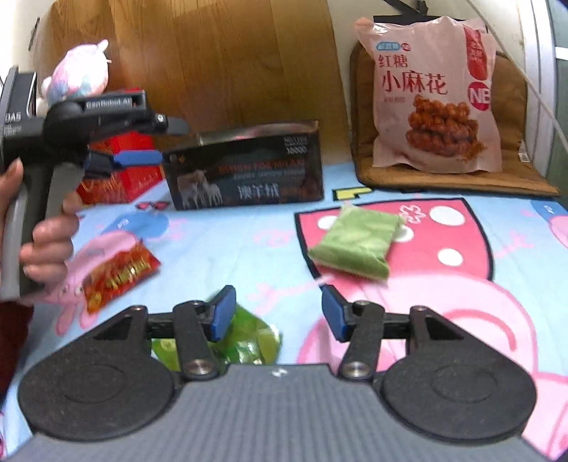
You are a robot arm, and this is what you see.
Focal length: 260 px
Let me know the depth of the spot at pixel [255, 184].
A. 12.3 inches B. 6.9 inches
A
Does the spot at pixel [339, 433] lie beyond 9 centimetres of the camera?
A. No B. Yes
A
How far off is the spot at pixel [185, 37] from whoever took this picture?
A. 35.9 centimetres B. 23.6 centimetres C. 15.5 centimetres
A
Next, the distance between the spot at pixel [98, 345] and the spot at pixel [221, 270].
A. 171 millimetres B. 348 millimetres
A
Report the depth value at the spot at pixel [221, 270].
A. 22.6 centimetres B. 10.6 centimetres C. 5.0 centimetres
A
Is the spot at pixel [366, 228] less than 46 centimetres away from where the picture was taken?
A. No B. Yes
B
